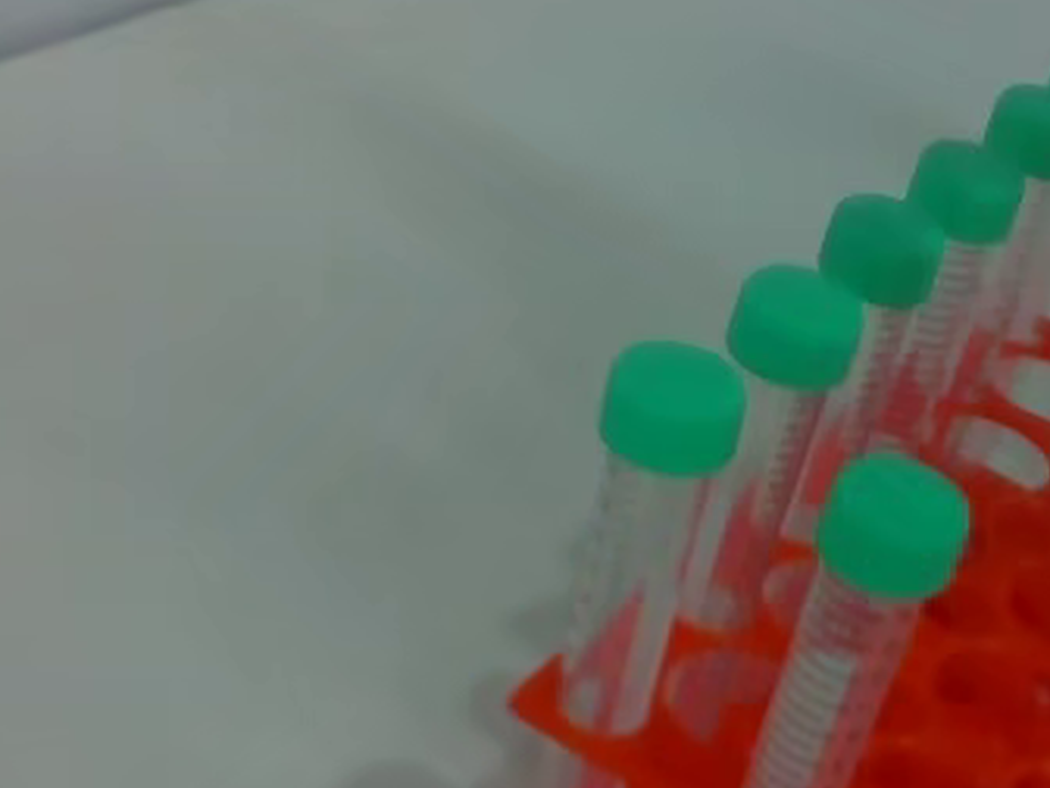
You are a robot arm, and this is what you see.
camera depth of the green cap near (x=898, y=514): 26.3 cm
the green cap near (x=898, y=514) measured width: 1.9 cm
